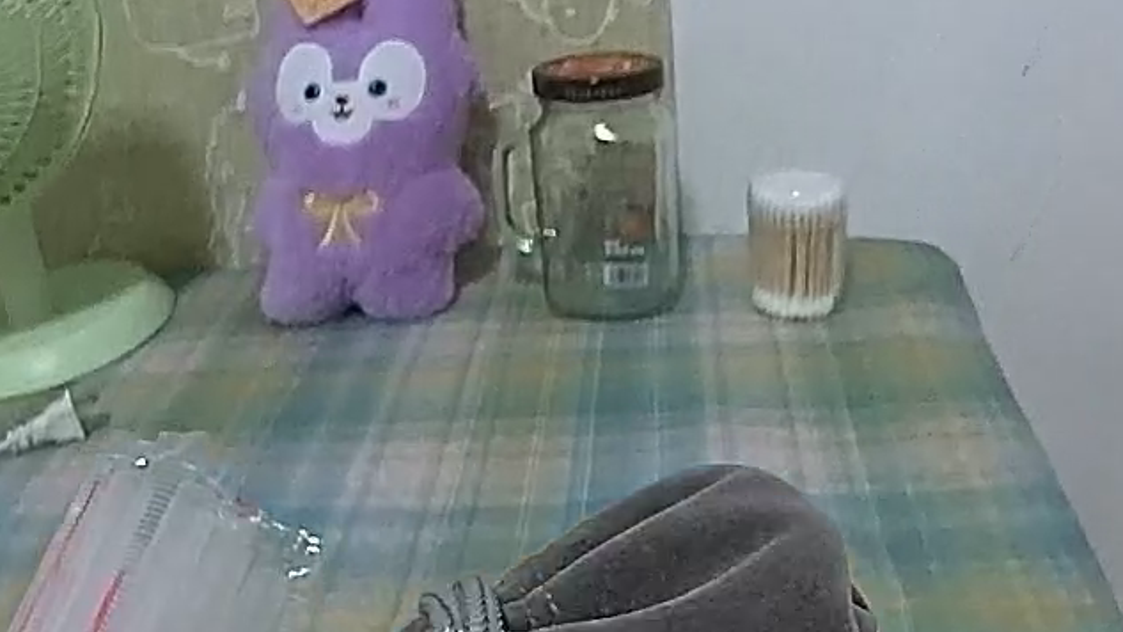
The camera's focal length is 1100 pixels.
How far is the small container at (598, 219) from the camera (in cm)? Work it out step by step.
Physical size ≈ 14.7 cm
Edges: (583, 53), (596, 317)
Size in pixels = sqrt((596 - 583)^2 + (317 - 53)^2) = 264 px
Distance = focal length * physical size / size in pixels = 1100 * 14.7 / 264 = 61.2 cm
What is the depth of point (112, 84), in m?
0.669
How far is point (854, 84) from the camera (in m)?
0.651
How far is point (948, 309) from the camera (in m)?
0.607
